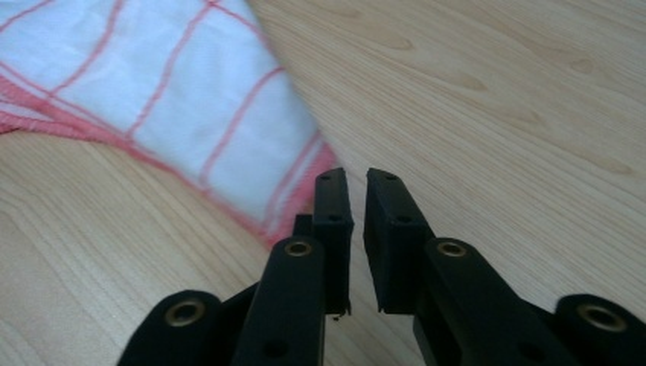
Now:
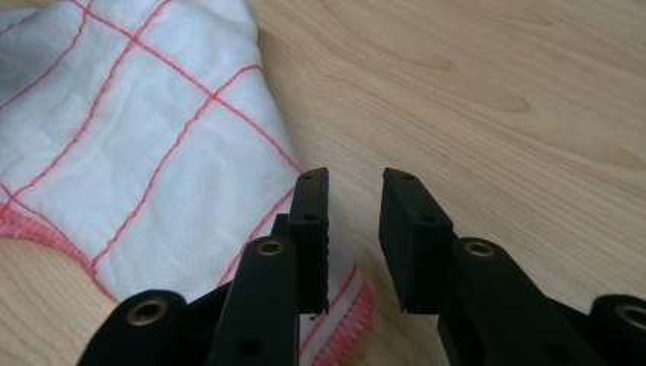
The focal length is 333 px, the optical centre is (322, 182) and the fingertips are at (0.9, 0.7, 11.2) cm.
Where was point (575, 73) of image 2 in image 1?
[450, 25]
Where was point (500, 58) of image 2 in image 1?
[397, 11]
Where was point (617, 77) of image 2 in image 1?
[480, 29]
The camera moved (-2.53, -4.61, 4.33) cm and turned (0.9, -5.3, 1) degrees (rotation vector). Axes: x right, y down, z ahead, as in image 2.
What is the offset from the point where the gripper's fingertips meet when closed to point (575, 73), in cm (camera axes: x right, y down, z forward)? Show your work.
Match in image 1: (450, 25)
Lens distortion: small
With the camera's turn undone = (450, 25) rotated by (-0.9, 5.3, -1) degrees = (483, 23)
Parallax in x = 483 - 575 = -92 px
Pixels from centre = 483 - 322 = 161 px
Depth = (focal length * move right - pixels from centre * move ahead) / parallax = (333 * (-2.53) - 161 * 4.33) / (-92) = (-842.49 - 697.13) / (-92) = -1539.62 / (-92) = 16.7 cm
Right of the camera = (x - centre x) * depth / focal length = (575 - 322) * 16.7 / 333 = 12.7 cm
Down from the camera = (y - centre y) * depth / focal length = (73 - 182) * 16.7 / 333 = -5.5 cm
Offset = (right, down, depth) - fingertips = (12.7, -5.5, 16.7) - (0.9, 0.7, 11.2) = (11.8, -6.2, 5.5) cm
Between the fingers? no
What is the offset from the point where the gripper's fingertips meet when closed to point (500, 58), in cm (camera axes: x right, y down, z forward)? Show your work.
Match in image 1: (397, 11)
Lens distortion: small
With the camera's turn undone = (397, 11) rotated by (-0.9, 5.3, -1) degrees = (426, 12)
Parallax in x = 426 - 500 = -74 px
Pixels from centre = 426 - 322 = 104 px
Depth = (focal length * move right - pixels from centre * move ahead) / parallax = (333 * (-2.53) - 104 * 4.33) / (-74) = (-842.49 - 450.32) / (-74) = -1292.81 / (-74) = 17.5 cm
Right of the camera ≈ 9.5 cm
Down from the camera ≈ -6.6 cm
Offset = (right, down, depth) - fingertips = (9.5, -6.6, 17.5) - (0.9, 0.7, 11.2) = (8.6, -7.3, 6.3) cm
Between the fingers? no
